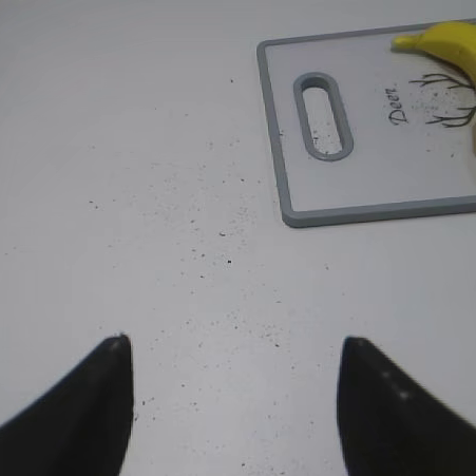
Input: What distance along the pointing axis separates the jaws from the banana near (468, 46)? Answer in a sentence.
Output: The fingertips would come level with the banana near (468, 46) after a forward move of 376 mm.
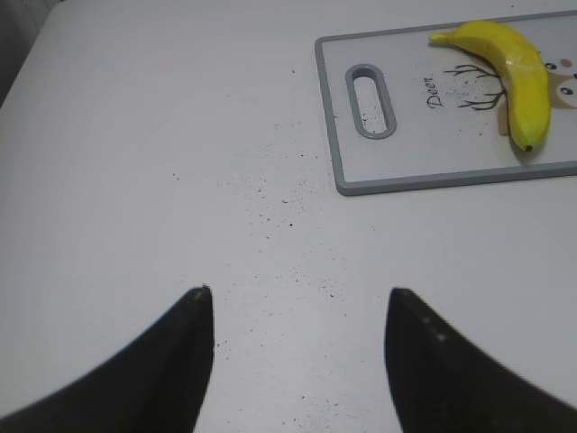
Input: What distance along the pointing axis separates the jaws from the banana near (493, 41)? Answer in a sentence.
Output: The fingertips would come level with the banana near (493, 41) after a forward move of 379 mm.
